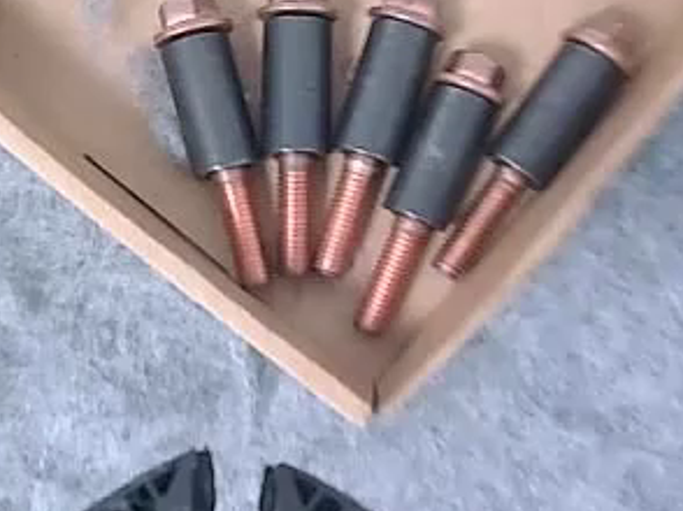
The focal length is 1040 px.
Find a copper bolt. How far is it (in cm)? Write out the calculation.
Position in the image: (407, 240)
Opposite edges: (369, 332), (416, 221)
Span in the image = √((416 − 369)² + (332 − 221)²) = 121 px
Actual span ≈ 3.2 cm
Distance from the camera = focal length × actual span / span in the image = 1040 × 3.2 / 121 = 27.5 cm
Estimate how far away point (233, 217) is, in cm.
27.1
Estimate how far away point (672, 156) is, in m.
0.277
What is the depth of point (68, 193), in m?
0.243
